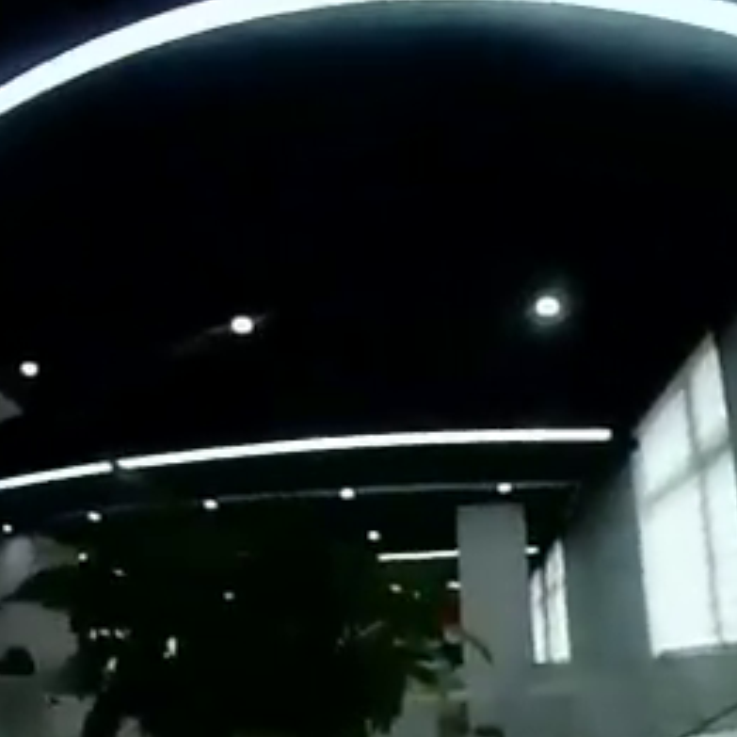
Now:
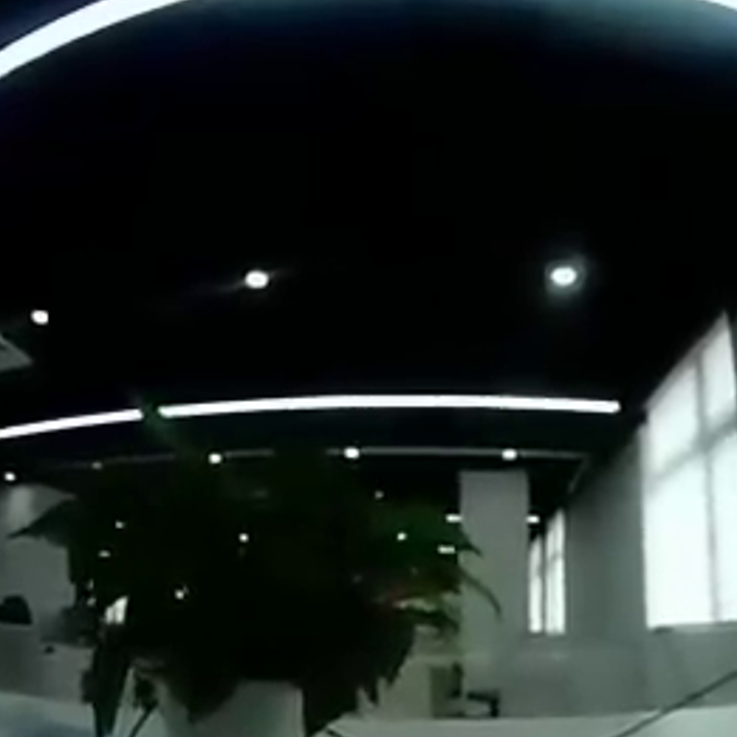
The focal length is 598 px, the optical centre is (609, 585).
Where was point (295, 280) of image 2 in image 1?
[279, 323]
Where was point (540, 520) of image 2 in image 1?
[539, 551]
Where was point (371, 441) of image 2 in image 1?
[366, 481]
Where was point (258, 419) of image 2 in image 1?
[252, 463]
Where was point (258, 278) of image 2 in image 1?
[244, 323]
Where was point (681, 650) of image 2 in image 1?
[687, 677]
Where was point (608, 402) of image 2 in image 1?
[599, 430]
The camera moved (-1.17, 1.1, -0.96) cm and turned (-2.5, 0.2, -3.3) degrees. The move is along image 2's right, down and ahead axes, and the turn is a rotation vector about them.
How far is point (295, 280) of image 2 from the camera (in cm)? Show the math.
Same point in image 1: (279, 323)
Lens distortion: too large to triangulate
Depth ~ 280.3 cm
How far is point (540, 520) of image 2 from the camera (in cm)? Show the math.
Same point in image 1: (539, 551)
Lens distortion: small
Without the rotation = (539, 551) rotated by (2.5, -0.2, 3.3) degrees = (539, 521)
Shift in x = 539 - 540 = -1 px, too small to triangulate
Depth ~ 617.5 cm
